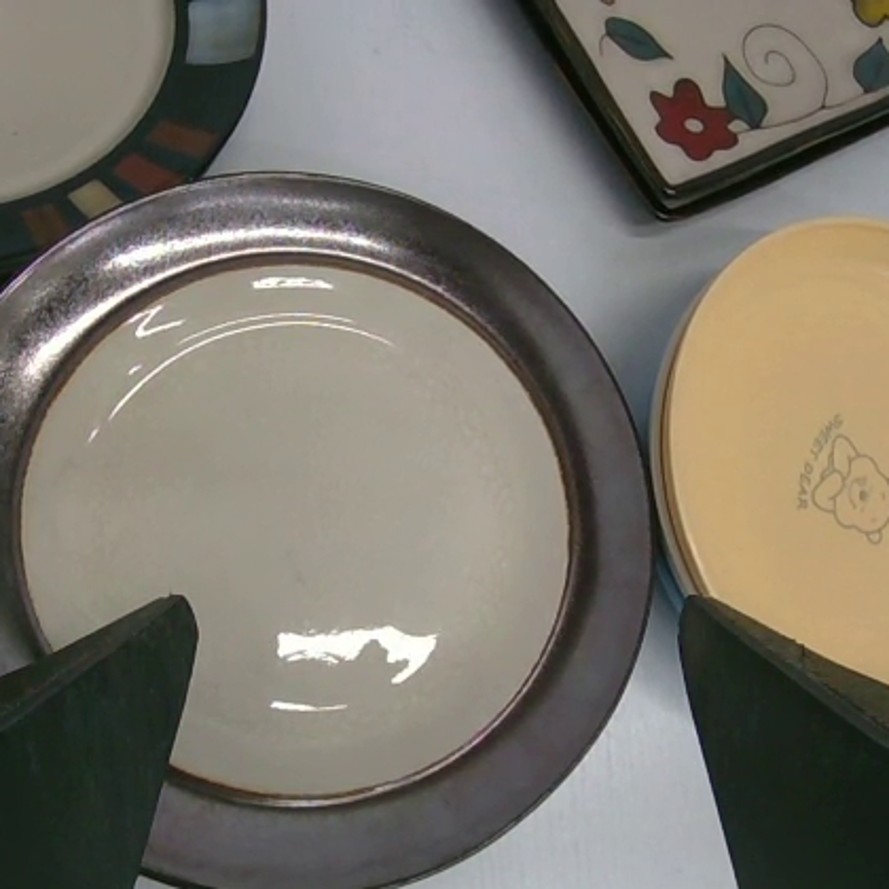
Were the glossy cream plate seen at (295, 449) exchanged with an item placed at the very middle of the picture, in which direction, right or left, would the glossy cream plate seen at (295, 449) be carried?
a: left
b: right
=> b
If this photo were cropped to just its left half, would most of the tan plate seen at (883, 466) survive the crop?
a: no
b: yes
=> a
